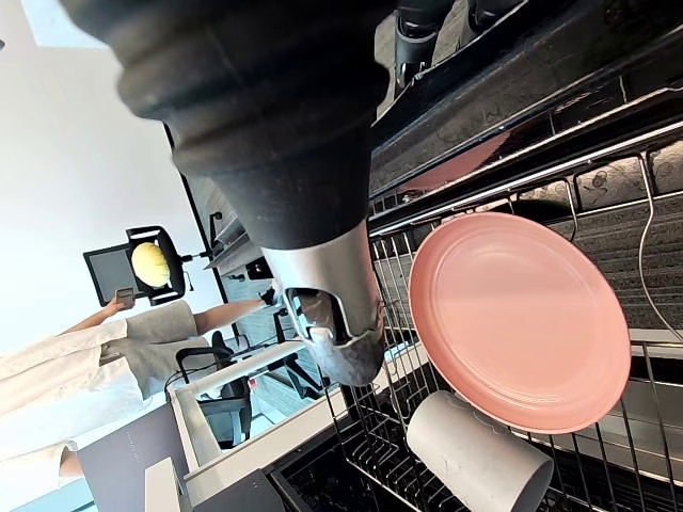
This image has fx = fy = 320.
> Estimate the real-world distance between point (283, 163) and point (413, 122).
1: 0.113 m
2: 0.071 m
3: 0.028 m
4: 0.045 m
2
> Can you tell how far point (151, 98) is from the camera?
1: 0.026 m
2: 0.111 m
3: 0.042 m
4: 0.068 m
3
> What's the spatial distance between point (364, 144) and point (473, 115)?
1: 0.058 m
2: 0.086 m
1
